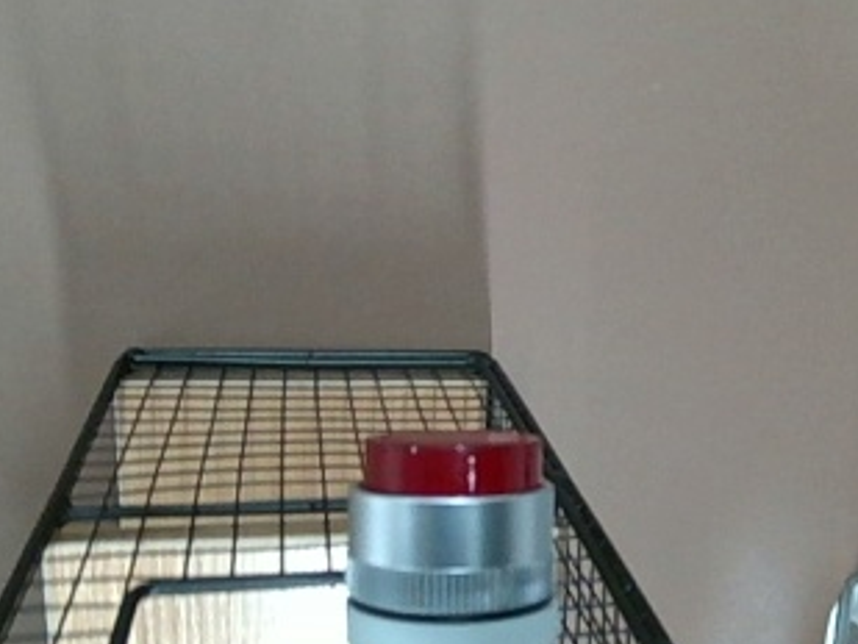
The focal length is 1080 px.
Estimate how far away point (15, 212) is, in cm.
42.2
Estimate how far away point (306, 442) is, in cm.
40.2
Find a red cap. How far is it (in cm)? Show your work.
Position in the image: (406, 462)
Edge pixels: (365, 463), (542, 463)
Size in the image = 542 − 365 = 177 px
Actual size ≈ 2.3 cm
Depth = focal length × actual size / size in the image = 1080 × 2.3 / 177 = 14.0 cm
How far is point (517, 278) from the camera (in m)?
0.472
